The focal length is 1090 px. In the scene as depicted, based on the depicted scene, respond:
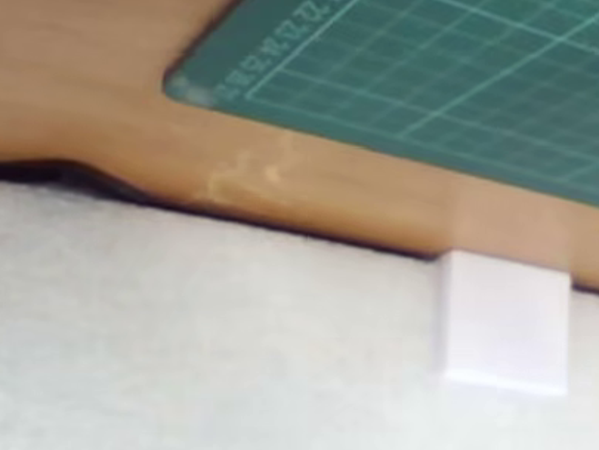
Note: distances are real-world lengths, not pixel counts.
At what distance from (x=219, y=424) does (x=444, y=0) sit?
0.849 feet

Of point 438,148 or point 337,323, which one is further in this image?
point 337,323

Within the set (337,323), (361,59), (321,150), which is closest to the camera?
(361,59)

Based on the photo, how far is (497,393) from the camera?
0.553 metres

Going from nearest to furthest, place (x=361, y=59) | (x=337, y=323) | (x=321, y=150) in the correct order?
(x=361, y=59) < (x=321, y=150) < (x=337, y=323)

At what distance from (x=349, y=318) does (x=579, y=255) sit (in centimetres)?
11.9

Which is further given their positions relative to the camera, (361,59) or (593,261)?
(593,261)

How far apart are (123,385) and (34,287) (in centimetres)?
5.4

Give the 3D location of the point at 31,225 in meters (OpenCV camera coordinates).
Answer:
(-0.110, 0.000, 0.477)

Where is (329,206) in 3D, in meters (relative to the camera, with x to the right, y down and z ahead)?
(0.012, -0.008, 0.493)

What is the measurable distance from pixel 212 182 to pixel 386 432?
0.489 ft

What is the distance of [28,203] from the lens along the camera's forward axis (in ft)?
1.569

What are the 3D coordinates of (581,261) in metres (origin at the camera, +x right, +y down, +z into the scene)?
(0.143, 0.019, 0.544)

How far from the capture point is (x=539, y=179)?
42.0cm

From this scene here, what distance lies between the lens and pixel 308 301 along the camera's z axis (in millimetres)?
521

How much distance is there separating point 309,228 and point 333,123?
144mm

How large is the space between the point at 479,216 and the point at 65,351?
0.610 ft

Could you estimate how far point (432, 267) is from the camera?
1.819ft

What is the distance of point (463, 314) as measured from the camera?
0.546 meters

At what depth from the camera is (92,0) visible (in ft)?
1.079

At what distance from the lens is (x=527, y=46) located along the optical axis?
314 millimetres

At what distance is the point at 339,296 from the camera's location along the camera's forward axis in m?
0.528
